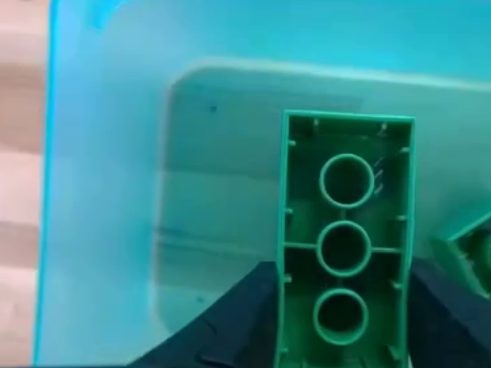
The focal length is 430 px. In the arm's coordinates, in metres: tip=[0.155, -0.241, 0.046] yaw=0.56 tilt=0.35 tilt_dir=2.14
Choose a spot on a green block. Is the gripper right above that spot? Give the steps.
Green block: at (345, 235)
Where the gripper would land: (339, 277)
Error right in the image ≈ 0.001 m
Error up in the image ≈ 0.011 m
Image right, in the arm's axes = (cos(yaw), sin(yaw)) = (cos(0.56), sin(0.56)) = (0.847, 0.531)
Image up, in the arm's axes = (-sin(yaw), cos(yaw)) = (-0.531, 0.847)
Move = error right × image right + error up × image up = 0.001 × (0.847, 0.531) + 0.011 × (-0.531, 0.847) = (-0.005, 0.010) m
New position = tip + move = (0.155, -0.241) + (-0.005, 0.010) = (0.150, -0.231) m
Distance to move = √((-0.005)² + 0.010²) = 0.011 m
Lined up (within 0.02 m)? 0.011 < 0.02, so yes
